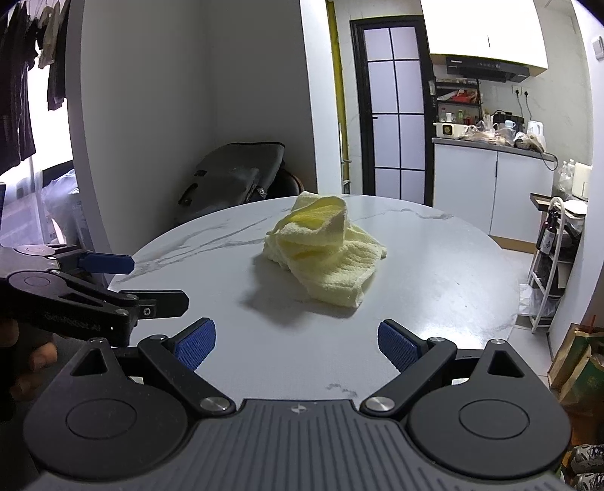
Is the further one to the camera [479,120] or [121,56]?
[479,120]

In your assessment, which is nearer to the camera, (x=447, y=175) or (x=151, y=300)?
(x=151, y=300)

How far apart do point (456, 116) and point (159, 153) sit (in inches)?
86.55

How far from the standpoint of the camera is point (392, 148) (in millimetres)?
2425

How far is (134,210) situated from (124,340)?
3.055ft

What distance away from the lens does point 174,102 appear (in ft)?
3.01

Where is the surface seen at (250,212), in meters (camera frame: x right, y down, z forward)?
(-0.101, -0.088, 0.566)

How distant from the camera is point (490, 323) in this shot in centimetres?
20.2

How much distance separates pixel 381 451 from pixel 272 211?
1.764 feet

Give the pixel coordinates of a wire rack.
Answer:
(555, 264)

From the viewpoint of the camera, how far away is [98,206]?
0.75m

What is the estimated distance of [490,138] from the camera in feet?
5.05

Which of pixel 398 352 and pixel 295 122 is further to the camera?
pixel 295 122

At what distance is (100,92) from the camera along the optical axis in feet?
2.09

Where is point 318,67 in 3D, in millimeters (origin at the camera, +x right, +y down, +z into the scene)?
(72, -732, 909)

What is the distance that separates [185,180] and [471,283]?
1081mm

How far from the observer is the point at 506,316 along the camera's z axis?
0.675 ft

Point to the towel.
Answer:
[325,249]

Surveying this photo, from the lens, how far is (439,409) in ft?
0.17
